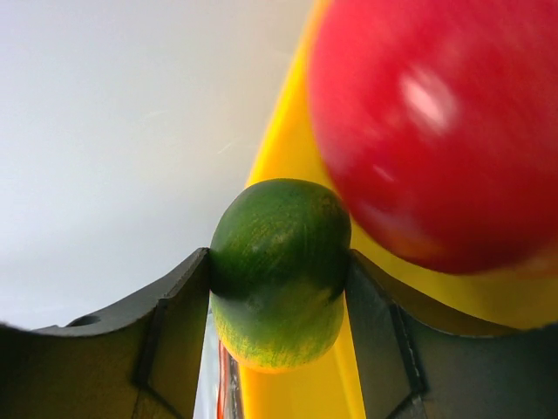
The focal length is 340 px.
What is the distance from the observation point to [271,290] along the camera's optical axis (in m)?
0.121

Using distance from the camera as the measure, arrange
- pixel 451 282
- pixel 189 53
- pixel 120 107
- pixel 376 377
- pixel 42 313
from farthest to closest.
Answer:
1. pixel 42 313
2. pixel 120 107
3. pixel 189 53
4. pixel 451 282
5. pixel 376 377

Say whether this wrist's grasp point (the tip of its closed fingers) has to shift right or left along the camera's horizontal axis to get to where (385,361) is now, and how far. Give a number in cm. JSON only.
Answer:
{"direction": "right", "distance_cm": 3.0}

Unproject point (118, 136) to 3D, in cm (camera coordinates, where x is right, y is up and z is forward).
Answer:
(-9.9, 4.6, 20.5)

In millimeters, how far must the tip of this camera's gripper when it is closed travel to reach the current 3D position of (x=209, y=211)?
180

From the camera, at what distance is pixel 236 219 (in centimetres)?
12.5

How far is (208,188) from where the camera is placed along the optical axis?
27.8cm

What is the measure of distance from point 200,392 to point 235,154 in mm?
647

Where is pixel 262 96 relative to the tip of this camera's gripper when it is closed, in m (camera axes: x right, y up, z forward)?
(-0.010, 0.087, 0.049)

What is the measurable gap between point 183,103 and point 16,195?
14.7 centimetres

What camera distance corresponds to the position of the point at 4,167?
210mm

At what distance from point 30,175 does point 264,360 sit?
199 millimetres

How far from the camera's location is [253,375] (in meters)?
0.191

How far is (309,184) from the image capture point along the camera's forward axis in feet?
0.433

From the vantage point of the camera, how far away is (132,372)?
0.068 m

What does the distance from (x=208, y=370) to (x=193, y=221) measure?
1.460 ft

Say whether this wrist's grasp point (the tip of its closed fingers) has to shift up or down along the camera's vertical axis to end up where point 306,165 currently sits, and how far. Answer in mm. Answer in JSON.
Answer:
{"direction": "up", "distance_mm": 41}

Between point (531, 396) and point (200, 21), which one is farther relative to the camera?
point (200, 21)

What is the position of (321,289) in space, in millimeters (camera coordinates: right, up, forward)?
(14, -28, 125)

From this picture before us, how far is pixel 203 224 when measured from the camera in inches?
13.32

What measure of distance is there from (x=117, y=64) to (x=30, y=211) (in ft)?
0.544

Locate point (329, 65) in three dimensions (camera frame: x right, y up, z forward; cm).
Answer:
(1.7, 5.3, 12.1)

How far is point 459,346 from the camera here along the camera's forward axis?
0.175 feet

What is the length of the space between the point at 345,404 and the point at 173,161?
187mm

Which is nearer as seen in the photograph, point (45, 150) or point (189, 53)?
point (189, 53)

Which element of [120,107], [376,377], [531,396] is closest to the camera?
[531,396]
